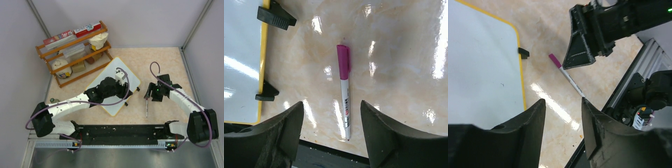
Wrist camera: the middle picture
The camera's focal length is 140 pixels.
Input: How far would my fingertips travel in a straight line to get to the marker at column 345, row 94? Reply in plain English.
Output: 4.6 centimeters away.
